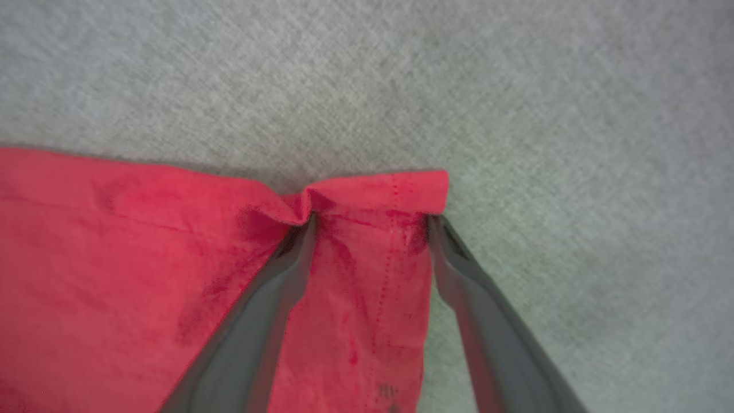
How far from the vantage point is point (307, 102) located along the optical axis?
0.313 ft

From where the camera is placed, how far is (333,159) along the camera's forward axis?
101mm

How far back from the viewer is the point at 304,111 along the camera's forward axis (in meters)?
0.10

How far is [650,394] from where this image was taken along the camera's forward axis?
4.65 inches

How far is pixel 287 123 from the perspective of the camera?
98 millimetres

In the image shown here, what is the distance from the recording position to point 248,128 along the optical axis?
9.9 cm

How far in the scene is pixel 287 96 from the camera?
0.312ft

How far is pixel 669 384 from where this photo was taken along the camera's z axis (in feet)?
0.39
